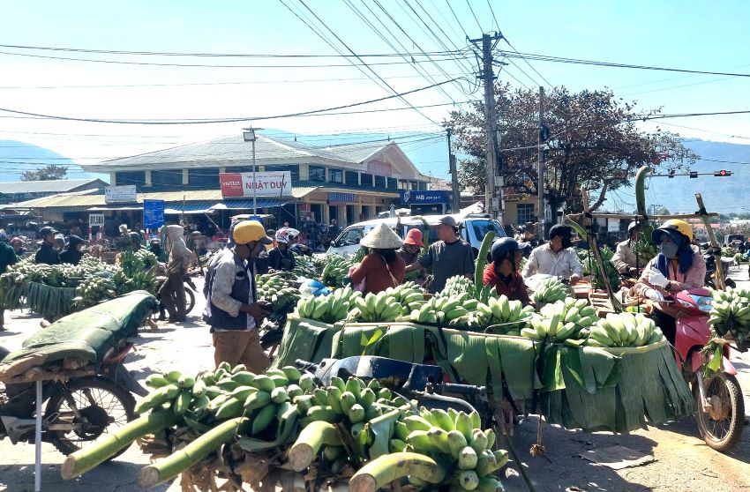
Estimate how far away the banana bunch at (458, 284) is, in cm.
596.5
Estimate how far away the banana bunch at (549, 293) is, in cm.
597.7
